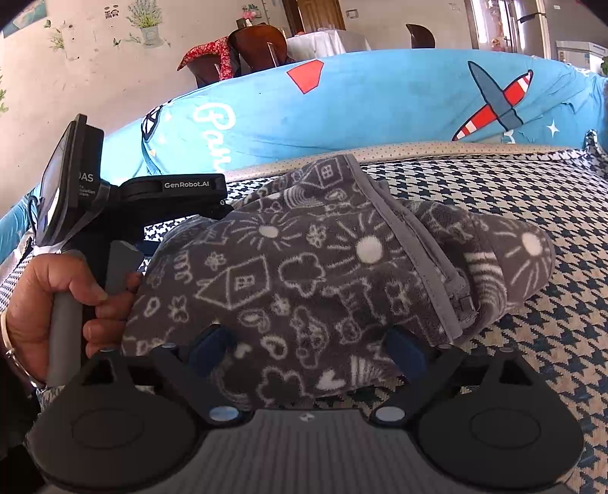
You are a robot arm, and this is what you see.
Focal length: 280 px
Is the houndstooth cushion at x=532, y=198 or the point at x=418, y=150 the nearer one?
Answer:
The houndstooth cushion at x=532, y=198.
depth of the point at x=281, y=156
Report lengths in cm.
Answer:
44.4 cm.
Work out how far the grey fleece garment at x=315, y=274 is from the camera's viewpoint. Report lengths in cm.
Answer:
15.8 cm.
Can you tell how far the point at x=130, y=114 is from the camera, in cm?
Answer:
130.5 cm.
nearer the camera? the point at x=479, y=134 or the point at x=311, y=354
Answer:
The point at x=311, y=354.
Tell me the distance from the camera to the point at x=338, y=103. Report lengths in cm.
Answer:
38.5 cm.
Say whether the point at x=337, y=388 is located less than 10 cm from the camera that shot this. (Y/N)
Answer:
N.
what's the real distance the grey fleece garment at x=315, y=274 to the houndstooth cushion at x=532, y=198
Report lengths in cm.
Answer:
27.6 cm.
